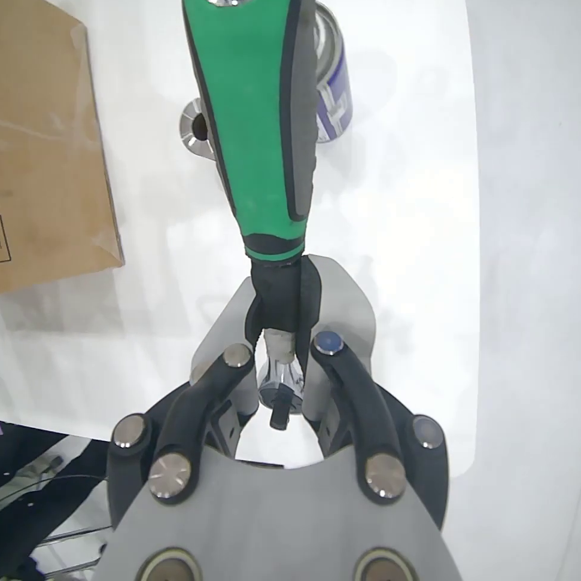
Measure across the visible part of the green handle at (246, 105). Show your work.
True size ≈ 2.6 cm
Edges: (203, 107), (316, 103)
Size in the image = √((316 − 203)² + (107 − 103)²) = 113 px
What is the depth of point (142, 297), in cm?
31.2
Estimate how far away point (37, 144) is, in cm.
22.2
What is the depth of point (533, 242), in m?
0.686
